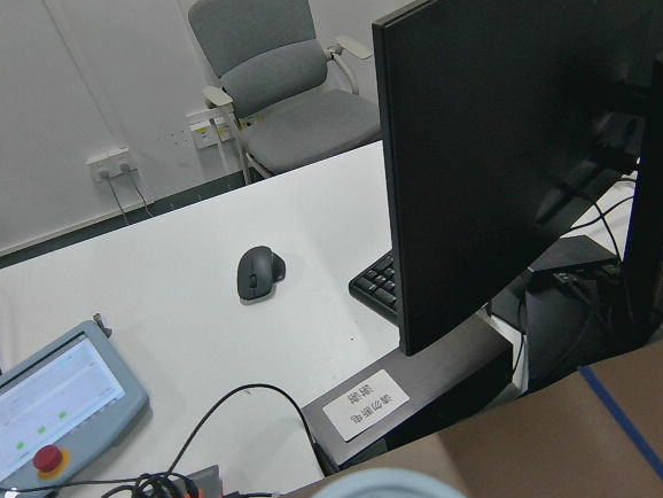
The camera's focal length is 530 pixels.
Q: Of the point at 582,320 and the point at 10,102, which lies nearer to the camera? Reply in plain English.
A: When the point at 582,320 and the point at 10,102 are compared by distance to the camera, the closer is the point at 582,320.
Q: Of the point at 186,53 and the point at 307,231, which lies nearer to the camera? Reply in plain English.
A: When the point at 186,53 and the point at 307,231 are compared by distance to the camera, the closer is the point at 307,231.
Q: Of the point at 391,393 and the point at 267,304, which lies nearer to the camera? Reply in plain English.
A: When the point at 391,393 and the point at 267,304 are compared by distance to the camera, the closer is the point at 391,393.
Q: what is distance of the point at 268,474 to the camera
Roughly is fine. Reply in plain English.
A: The point at 268,474 appears at a camera distance of 592 millimetres.
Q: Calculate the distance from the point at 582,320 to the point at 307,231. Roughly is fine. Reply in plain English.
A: distance from the point at 582,320 to the point at 307,231 is roughly 460 millimetres
